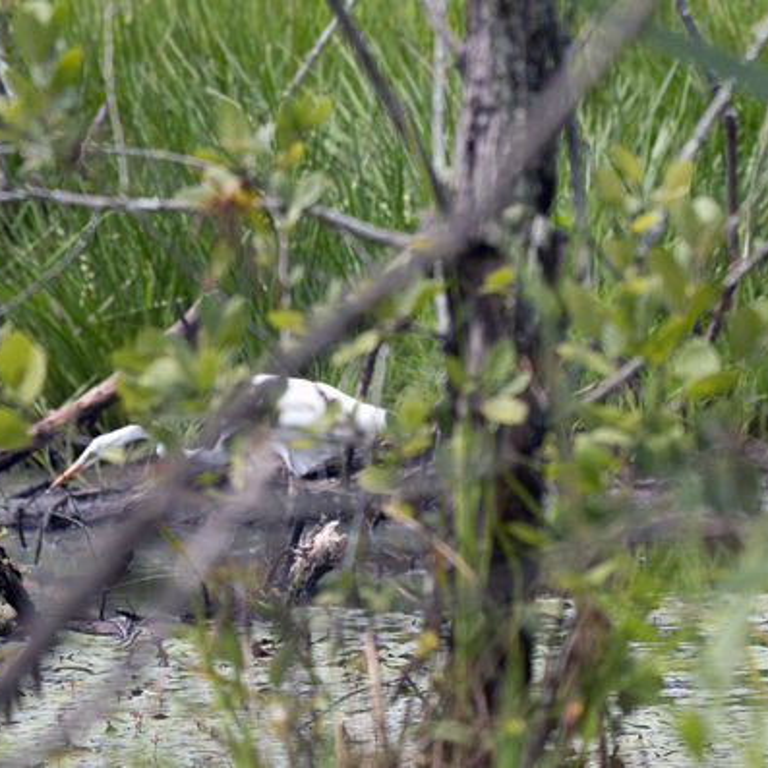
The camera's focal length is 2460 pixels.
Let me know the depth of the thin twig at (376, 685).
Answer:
15.0ft, roughly.
